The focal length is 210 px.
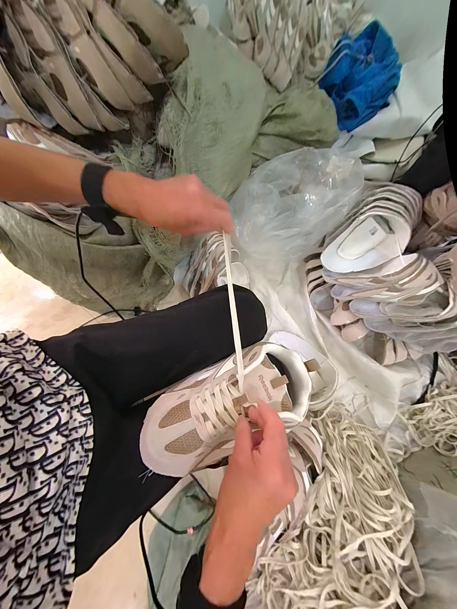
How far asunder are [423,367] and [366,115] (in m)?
1.025

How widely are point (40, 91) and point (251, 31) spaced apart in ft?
2.752

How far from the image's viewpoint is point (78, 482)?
0.843 ft

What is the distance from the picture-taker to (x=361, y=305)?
606 mm

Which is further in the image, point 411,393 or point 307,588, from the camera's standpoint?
point 411,393

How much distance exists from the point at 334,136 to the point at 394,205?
0.503 meters

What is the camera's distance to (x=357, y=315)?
1.896 ft

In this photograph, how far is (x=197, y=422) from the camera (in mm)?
266

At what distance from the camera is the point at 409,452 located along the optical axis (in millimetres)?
562

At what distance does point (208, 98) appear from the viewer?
44.3 cm

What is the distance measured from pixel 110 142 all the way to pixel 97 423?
52.1cm

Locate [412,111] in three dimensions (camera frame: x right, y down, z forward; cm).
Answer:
(75.5, -79.0, 84.6)

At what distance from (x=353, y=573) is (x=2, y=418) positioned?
0.629 metres

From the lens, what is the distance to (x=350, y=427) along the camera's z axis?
0.559m

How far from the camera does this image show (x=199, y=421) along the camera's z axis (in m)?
0.267

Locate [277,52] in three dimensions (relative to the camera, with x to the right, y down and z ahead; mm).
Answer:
(184, -944, 775)

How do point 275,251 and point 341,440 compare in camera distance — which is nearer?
point 341,440

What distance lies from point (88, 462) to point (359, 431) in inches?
24.54

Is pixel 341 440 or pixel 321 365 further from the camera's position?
pixel 321 365

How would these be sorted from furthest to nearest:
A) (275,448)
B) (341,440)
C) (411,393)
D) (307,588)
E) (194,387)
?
(411,393), (341,440), (307,588), (194,387), (275,448)

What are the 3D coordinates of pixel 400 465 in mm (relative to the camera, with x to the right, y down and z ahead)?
(434, 405, 521)

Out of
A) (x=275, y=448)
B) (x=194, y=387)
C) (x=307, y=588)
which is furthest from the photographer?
(x=307, y=588)

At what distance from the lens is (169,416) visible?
0.272m
